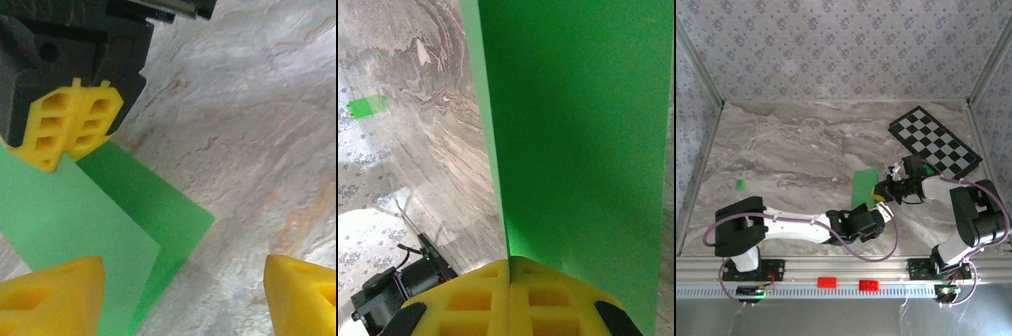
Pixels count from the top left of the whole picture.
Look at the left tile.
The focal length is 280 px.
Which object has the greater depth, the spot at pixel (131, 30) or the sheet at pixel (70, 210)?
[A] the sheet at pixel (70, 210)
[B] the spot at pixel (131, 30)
[A] the sheet at pixel (70, 210)

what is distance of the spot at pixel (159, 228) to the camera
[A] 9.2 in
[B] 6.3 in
[B] 6.3 in

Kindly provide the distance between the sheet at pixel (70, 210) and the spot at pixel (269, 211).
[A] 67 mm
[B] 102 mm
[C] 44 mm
[B] 102 mm

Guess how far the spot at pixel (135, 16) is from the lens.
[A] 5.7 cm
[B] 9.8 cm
[B] 9.8 cm

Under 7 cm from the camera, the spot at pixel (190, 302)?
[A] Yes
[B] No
[B] No

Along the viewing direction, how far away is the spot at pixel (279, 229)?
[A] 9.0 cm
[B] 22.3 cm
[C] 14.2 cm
[C] 14.2 cm

